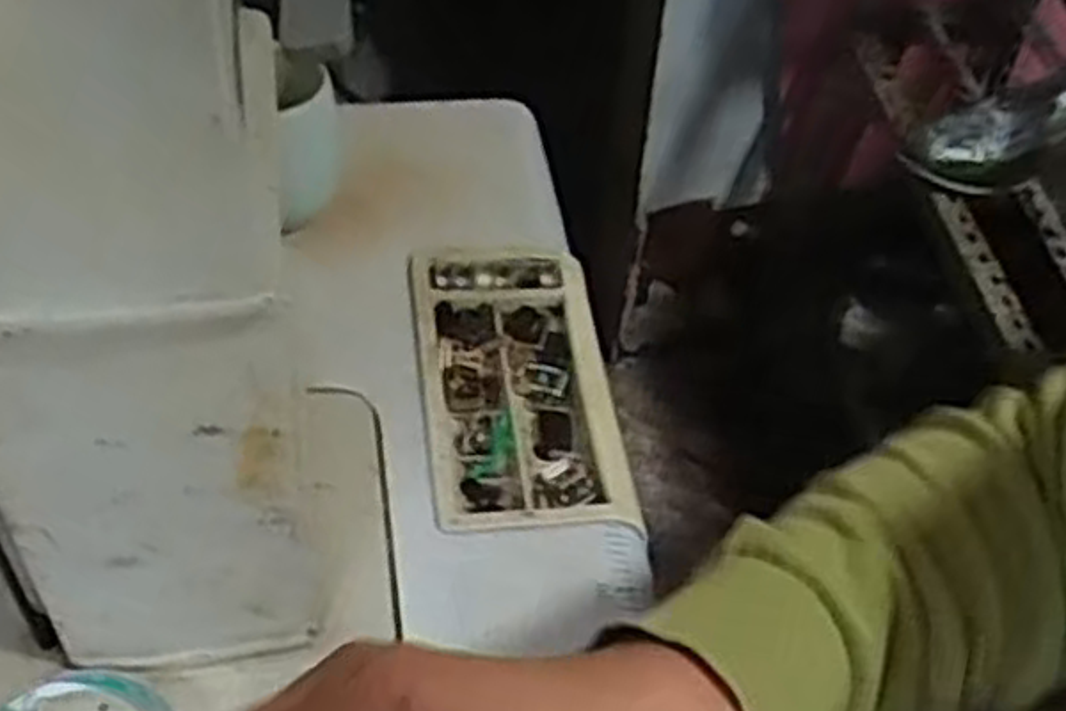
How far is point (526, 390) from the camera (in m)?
0.591
